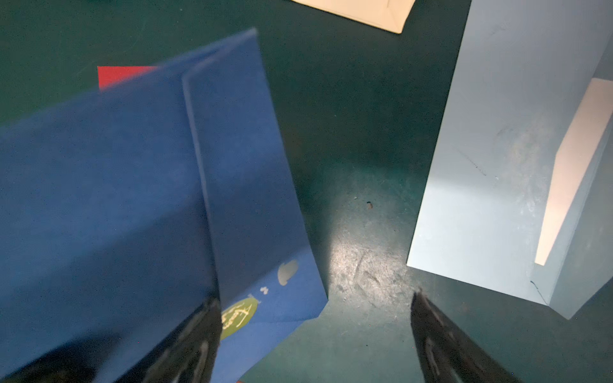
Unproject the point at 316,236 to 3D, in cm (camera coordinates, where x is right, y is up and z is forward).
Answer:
(0.5, -4.3, 20.5)

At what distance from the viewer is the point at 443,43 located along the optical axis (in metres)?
0.167

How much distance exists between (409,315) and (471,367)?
15.5cm

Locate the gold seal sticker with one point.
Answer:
[239,317]

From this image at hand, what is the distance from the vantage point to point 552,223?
0.165 meters

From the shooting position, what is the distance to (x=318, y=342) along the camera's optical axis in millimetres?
219

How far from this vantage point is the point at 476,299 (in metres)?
0.184

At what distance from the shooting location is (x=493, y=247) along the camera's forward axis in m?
0.176

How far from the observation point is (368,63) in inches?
7.05

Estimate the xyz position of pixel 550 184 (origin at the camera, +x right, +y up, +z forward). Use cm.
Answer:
(18.1, 0.2, 16.2)

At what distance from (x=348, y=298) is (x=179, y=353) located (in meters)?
0.162

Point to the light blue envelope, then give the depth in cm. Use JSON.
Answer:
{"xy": [480, 183], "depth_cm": 17.2}

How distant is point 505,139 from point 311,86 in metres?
0.159

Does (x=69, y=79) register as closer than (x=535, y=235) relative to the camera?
No

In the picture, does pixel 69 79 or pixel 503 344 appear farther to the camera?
pixel 69 79

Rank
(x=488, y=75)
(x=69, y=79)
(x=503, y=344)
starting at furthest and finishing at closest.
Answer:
1. (x=69, y=79)
2. (x=503, y=344)
3. (x=488, y=75)

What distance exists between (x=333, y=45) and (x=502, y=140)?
0.152 meters

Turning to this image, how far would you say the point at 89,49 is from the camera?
0.230 m

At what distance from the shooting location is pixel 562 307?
172 mm
